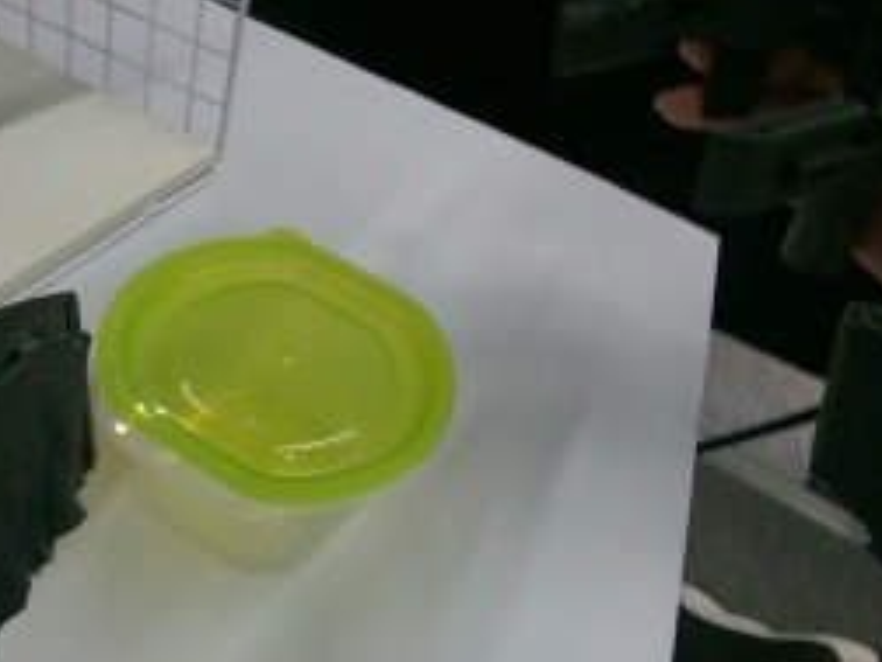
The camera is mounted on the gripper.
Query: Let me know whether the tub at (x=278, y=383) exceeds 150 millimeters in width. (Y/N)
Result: N
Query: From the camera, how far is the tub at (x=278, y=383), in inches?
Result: I'd say 8.8 inches.
